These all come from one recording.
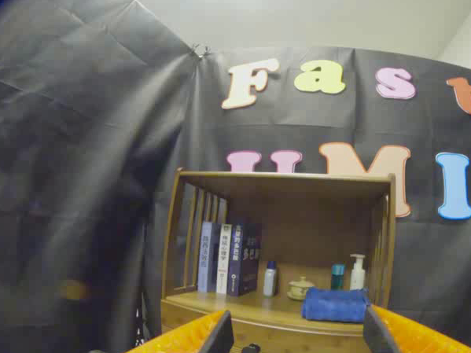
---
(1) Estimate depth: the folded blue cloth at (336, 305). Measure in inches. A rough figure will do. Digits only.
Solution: 19
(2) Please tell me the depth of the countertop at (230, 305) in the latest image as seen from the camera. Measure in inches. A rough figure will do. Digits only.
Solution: 24
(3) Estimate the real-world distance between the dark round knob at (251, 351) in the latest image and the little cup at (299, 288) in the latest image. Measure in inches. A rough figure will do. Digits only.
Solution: 12
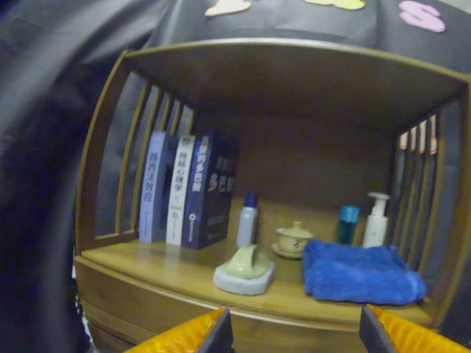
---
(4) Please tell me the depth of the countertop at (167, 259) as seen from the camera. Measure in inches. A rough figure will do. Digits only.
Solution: 16
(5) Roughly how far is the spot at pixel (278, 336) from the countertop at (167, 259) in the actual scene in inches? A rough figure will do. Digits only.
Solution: 10
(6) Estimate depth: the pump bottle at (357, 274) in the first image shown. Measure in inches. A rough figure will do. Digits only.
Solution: 26
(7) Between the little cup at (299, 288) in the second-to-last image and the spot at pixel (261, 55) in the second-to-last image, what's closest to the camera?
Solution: little cup at (299, 288) in the second-to-last image
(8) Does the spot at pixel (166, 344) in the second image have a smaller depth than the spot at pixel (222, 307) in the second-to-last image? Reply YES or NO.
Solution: YES
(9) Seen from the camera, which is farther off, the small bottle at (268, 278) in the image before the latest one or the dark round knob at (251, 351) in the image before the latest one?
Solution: small bottle
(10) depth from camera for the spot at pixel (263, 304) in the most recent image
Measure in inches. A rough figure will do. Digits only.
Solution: 11
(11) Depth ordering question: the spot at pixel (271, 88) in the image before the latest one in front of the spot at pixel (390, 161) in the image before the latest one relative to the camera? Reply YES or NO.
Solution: NO
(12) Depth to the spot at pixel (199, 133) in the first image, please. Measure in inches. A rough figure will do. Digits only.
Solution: 48
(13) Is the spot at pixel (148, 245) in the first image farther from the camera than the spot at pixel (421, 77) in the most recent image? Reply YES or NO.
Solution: YES
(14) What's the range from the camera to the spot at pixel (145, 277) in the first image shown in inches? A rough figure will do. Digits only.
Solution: 39
